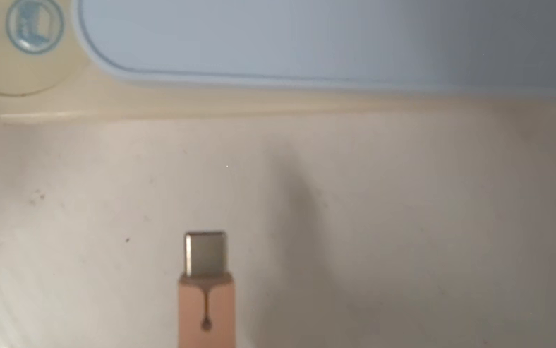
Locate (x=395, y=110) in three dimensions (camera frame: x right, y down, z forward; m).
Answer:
(0.030, -0.016, 0.133)

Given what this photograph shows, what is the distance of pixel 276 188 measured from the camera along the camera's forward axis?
12.7 cm

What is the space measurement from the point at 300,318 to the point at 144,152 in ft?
0.191

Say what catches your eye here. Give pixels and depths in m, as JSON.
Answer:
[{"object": "plug", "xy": [204, 289], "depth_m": 0.083}]

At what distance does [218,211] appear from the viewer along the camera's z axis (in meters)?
0.124

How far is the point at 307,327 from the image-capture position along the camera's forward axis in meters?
0.133

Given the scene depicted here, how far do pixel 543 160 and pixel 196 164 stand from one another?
96mm

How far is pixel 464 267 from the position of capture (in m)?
0.142

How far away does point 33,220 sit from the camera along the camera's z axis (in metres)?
0.112

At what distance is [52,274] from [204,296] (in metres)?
0.054

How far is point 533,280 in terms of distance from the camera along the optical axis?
14.6 centimetres

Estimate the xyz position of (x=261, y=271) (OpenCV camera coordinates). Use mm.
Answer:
(-5, 23, 129)

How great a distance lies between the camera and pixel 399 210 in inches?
5.35

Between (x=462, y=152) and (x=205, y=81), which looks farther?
(x=462, y=152)

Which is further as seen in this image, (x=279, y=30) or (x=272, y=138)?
(x=272, y=138)

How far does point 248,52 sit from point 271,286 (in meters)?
0.065

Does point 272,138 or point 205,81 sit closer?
point 205,81

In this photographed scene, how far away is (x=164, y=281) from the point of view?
4.81 inches
